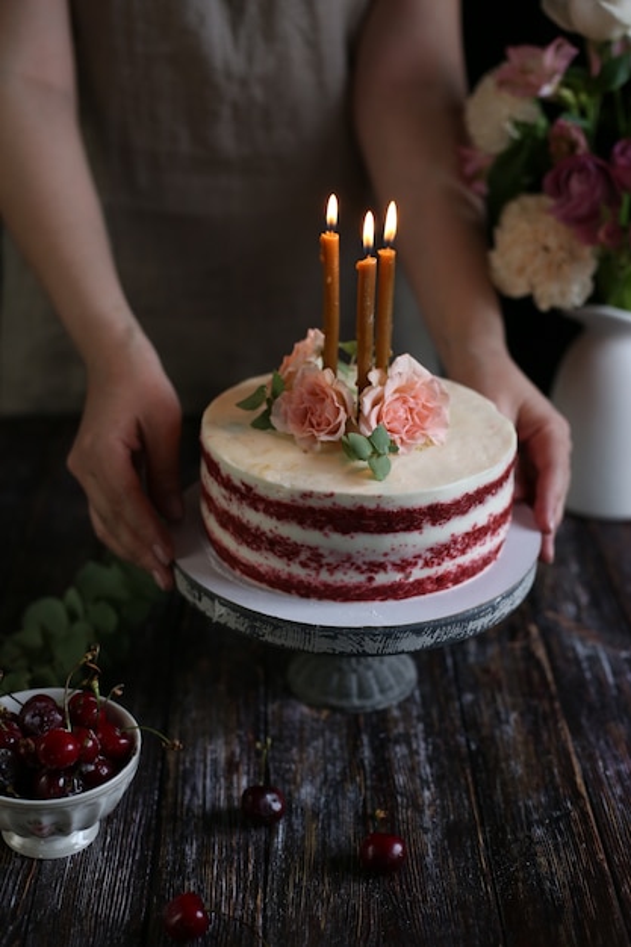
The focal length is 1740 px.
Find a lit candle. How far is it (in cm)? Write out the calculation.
Pixel: (366, 303)
Endpoints: (360, 391), (369, 211)
Apparent span = √((369 − 360)² + (391 − 211)²) = 180 px
Actual span ≈ 10.0 cm
Distance = focal length × actual span ÷ apparent span = 1740 × 10.0 ÷ 180 = 96.7 cm
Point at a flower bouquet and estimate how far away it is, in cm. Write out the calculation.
Pixel: (350, 409)
Endpoints: (253, 392), (447, 419)
Apparent span = √((447 − 253)² + (419 − 392)²) = 196 px
Actual span ≈ 11.0 cm
Distance = focal length × actual span ÷ apparent span = 1740 × 11.0 ÷ 196 = 97.7 cm
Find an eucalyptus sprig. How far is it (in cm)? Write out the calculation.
Pixel: (262, 401)
Endpoints: (251, 425), (277, 372)
Apparent span = √((277 − 251)² + (425 − 372)²) = 59 px
Actual span ≈ 3.5 cm
Distance = focal length × actual span ÷ apparent span = 1740 × 3.5 ÷ 59 = 103.2 cm
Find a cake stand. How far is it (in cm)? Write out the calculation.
Pixel: (353, 631)
Endpoints: (180, 592), (513, 610)
Apparent span = √((513 − 180)² + (610 − 592)²) = 333 px
Actual span ≈ 19.0 cm
Distance = focal length × actual span ÷ apparent span = 1740 × 19.0 ÷ 333 = 99.3 cm
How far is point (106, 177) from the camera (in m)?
1.33
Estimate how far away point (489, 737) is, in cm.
106.9
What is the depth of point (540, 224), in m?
1.22
